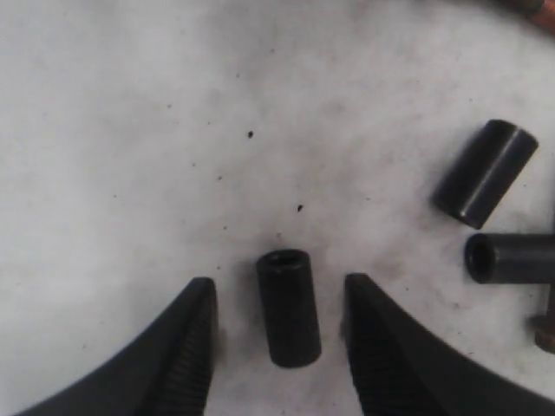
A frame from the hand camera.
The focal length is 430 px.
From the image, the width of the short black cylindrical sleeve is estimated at 17 mm.
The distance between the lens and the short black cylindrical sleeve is 133 mm.
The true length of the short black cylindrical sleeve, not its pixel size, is 38 mm.
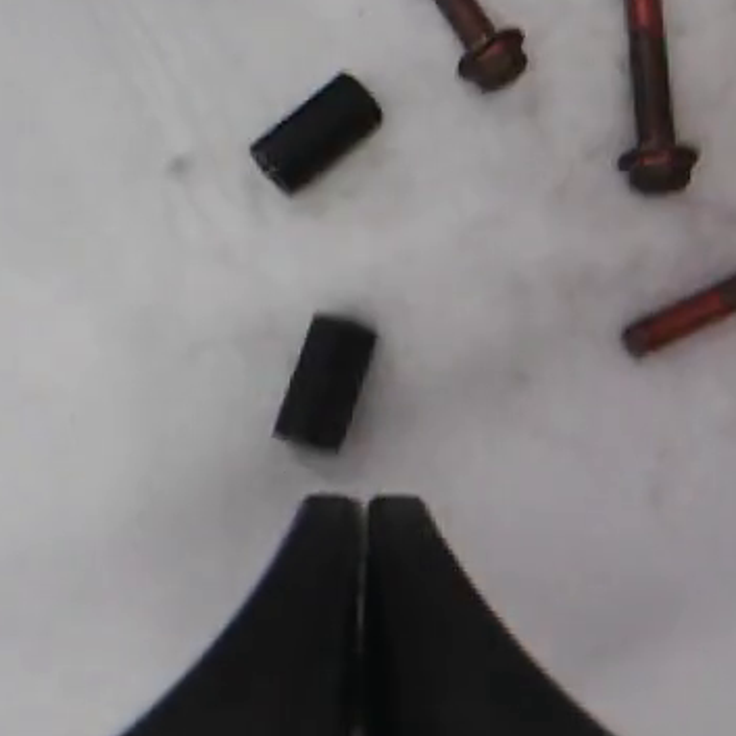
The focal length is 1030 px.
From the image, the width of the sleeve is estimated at 18 mm.
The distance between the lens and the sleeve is 271 mm.
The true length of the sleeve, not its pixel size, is 37 mm.
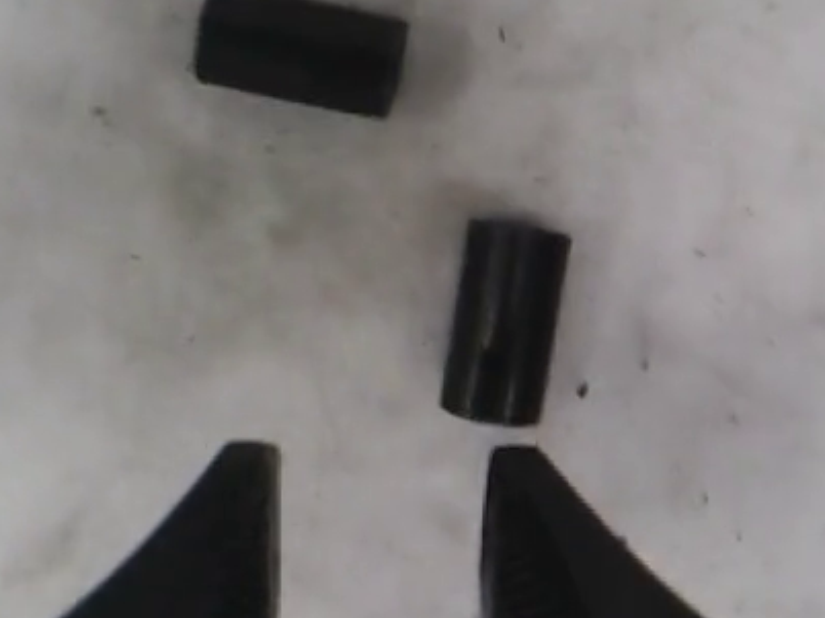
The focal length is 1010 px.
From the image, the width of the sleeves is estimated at 17 mm.
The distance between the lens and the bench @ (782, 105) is 179 mm.
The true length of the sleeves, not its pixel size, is 34 mm.
